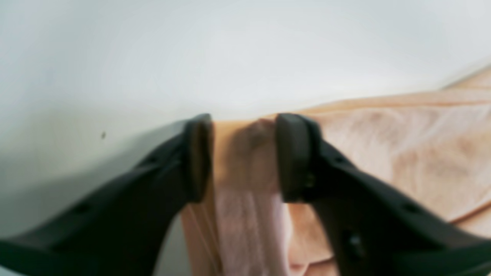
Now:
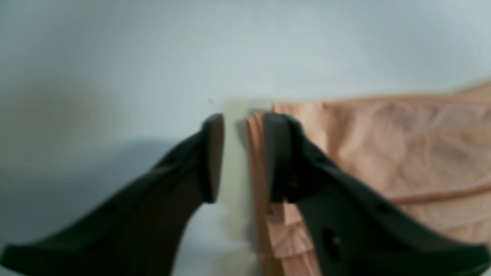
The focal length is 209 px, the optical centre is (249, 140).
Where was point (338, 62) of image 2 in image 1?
[299, 51]
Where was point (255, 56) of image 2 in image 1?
[170, 46]
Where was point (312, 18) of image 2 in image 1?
out of view
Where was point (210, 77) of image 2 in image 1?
[100, 86]
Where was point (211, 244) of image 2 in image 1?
out of view
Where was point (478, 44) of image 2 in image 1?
[484, 17]
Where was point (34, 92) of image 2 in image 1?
out of view
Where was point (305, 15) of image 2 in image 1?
out of view
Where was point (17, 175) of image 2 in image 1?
out of view
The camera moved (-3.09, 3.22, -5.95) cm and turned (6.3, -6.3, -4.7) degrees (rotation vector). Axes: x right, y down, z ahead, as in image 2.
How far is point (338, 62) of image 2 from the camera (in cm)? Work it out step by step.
In image 1: (299, 51)
Lens distortion: small
With the camera's turn undone = (299, 51) rotated by (-6.3, 6.3, 4.7) degrees = (328, 80)
Parallax in y = 80 - 62 = 18 px
Pixels from centre = 80 - 140 = -60 px
Depth = (focal length * move down - pixels from centre * move ahead) / parallax = (209 * 3.22 - (-60) * (-5.95)) / 18 = (672.98 - 357) / 18 = 315.98 / 18 = 17.6 cm
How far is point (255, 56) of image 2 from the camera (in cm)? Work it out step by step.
In image 1: (170, 46)
Lens distortion: small
With the camera's turn undone = (170, 46) rotated by (-6.3, 6.3, 4.7) degrees = (204, 70)
Parallax in x = 204 - 255 = -51 px
Pixels from centre = 204 - 249 = -45 px
Depth = (focal length * move right - pixels from centre * move ahead) / parallax = (209 * (-3.09) - (-45) * (-5.95)) / (-51) = (-645.81 - 267.75) / (-51) = -913.56 / (-51) = 17.9 cm
